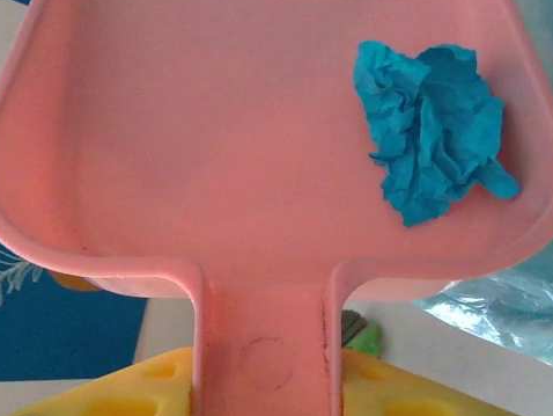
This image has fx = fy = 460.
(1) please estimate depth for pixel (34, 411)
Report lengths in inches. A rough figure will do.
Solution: 3 inches.
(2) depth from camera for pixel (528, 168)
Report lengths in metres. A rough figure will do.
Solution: 0.11 metres.
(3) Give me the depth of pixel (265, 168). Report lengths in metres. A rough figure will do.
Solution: 0.13 metres.
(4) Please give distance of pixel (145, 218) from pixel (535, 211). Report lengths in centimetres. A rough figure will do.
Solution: 10 centimetres.
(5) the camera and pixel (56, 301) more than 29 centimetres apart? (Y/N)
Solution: Y.
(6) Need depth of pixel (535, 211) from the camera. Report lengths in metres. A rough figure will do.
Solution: 0.10 metres.
